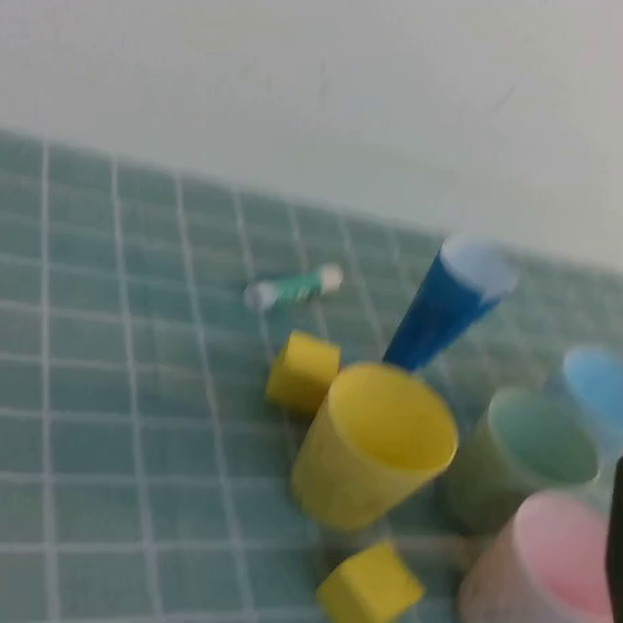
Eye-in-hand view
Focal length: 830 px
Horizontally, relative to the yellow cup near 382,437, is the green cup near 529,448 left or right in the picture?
Right.
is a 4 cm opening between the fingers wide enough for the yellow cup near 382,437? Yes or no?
No.
